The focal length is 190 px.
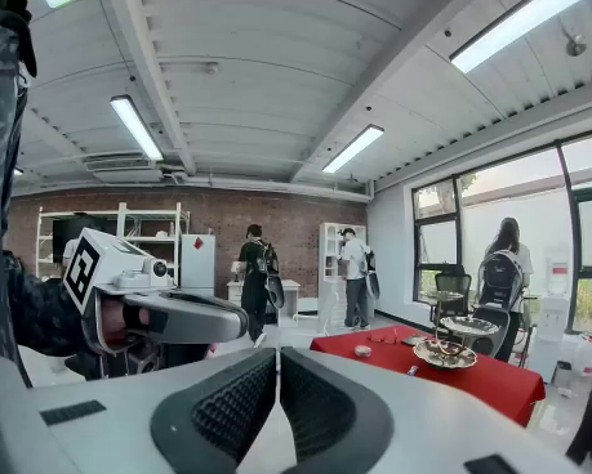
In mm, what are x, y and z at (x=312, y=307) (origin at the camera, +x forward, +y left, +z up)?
(4017, -372, -1503)

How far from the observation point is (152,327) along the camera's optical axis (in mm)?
125

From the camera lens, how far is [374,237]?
4.40 meters

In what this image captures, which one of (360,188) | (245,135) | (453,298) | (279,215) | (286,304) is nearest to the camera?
(453,298)

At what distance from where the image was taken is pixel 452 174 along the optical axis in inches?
111.54

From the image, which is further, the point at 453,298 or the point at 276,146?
the point at 276,146

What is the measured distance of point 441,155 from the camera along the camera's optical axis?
8.718ft

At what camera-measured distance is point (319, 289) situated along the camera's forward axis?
4.07 meters

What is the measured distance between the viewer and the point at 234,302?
3.00 m

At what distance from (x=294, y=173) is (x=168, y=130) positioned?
93.18 inches

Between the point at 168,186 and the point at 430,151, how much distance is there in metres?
4.74

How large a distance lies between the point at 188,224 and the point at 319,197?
9.224ft

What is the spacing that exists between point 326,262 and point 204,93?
356.7cm

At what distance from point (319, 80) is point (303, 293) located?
141.88 inches

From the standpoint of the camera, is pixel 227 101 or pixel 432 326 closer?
pixel 227 101

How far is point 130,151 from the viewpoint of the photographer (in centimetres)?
228.7

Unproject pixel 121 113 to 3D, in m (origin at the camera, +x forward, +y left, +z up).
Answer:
(1.318, 1.660, 1.253)

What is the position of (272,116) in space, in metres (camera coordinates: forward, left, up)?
(2.249, 0.270, 1.520)

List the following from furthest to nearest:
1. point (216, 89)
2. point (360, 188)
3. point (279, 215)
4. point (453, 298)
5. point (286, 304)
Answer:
point (360, 188) → point (279, 215) → point (286, 304) → point (216, 89) → point (453, 298)

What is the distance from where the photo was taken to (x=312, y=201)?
14.159 ft

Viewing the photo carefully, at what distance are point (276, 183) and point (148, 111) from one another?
233.6 centimetres

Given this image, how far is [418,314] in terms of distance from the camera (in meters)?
3.06

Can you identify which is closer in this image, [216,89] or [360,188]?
[216,89]
